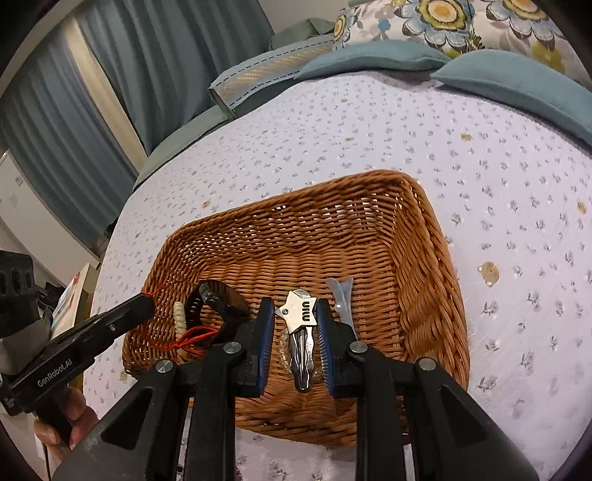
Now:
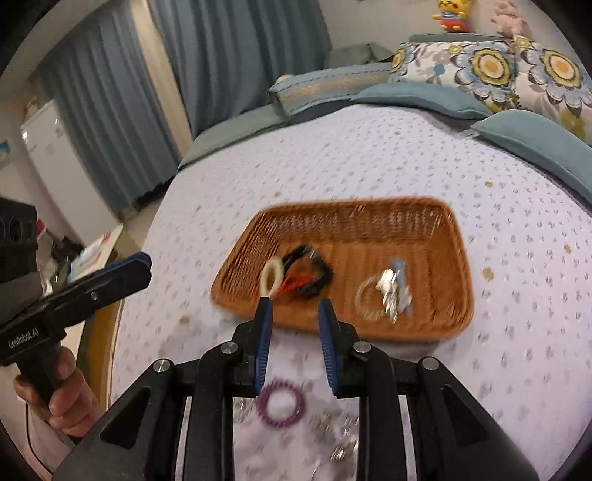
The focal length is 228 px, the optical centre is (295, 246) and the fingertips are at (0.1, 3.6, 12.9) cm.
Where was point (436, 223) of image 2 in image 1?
[396, 206]
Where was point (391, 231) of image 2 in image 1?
[330, 230]
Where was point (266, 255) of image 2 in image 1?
[180, 293]
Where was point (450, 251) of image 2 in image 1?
[421, 246]
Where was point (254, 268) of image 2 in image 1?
[167, 313]
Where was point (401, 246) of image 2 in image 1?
[348, 252]
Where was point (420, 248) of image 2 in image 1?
[377, 249]
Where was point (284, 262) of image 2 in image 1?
[185, 306]
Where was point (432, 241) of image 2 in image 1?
[393, 236]
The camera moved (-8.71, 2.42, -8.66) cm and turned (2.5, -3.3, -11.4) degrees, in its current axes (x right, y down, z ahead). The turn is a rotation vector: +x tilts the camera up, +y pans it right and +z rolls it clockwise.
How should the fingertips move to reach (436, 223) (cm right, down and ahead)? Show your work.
Match in image 1: (396, 206)
Lens distortion: too large to triangulate
Estimated depth ~ 25.6 cm
Right of the camera ~ 18.4 cm
Down from the camera ~ -3.0 cm
Offset = (right, down, depth) - fingertips = (18.4, -3.0, 25.6) - (0.1, 3.6, 12.9) = (18.3, -6.6, 12.7) cm
Is that point where the fingertips would close? no
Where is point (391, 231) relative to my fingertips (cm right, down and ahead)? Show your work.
Match in image 1: (330, 230)
Lens distortion: too large to triangulate
Estimated depth ~ 29.7 cm
Right of the camera ~ 13.4 cm
Down from the camera ~ -2.2 cm
Offset = (right, down, depth) - fingertips = (13.4, -2.2, 29.7) - (0.1, 3.6, 12.9) = (13.3, -5.8, 16.8) cm
Is that point where the fingertips would close? no
